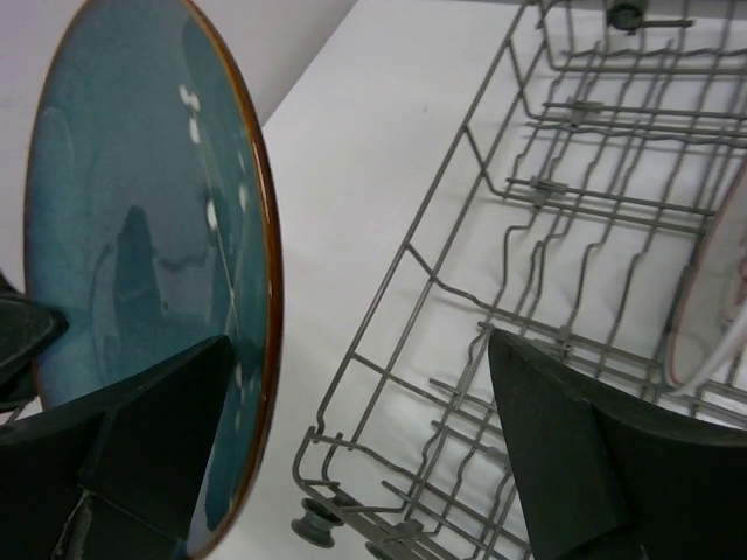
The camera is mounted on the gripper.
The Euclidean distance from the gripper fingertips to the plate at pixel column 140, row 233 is 10.1 cm.
